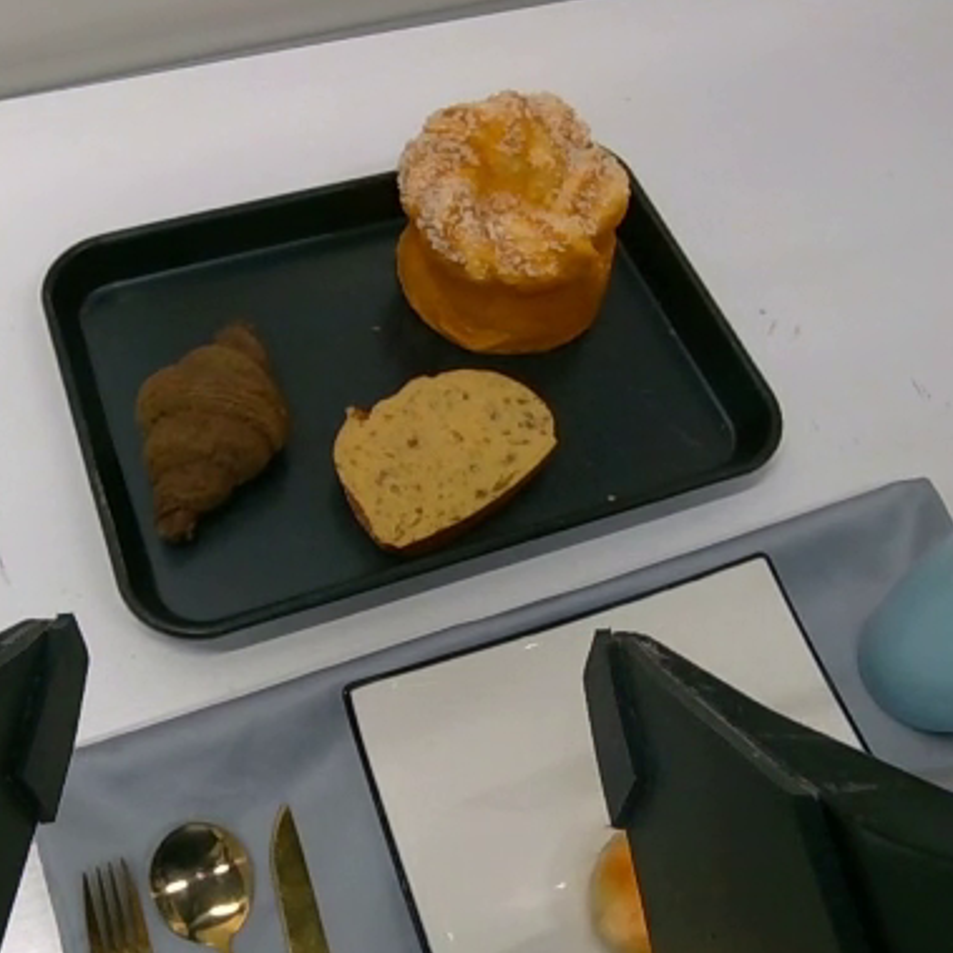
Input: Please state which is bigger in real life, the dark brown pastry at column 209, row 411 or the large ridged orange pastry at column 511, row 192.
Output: The large ridged orange pastry.
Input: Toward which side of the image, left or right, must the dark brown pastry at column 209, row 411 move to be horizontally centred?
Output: Right.
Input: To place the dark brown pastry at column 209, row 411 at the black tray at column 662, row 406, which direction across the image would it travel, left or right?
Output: Right.
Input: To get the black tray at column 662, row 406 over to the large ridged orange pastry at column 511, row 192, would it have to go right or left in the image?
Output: Left.
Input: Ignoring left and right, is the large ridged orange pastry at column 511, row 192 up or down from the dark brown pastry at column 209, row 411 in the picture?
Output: Up.
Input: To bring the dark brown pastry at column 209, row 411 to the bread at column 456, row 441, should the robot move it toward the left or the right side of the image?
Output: Right.
